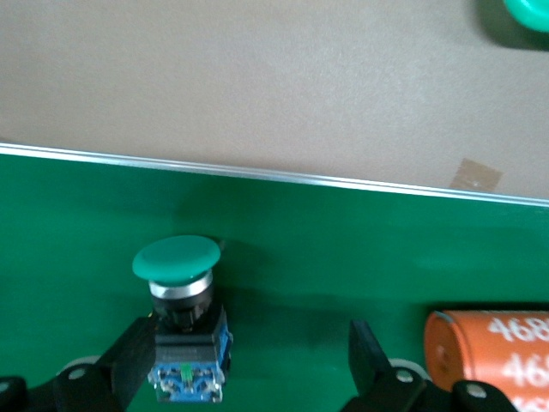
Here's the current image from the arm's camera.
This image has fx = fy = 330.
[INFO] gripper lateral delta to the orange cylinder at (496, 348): 10.9 cm right
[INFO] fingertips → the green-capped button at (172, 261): 5.2 cm
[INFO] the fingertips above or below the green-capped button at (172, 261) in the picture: below
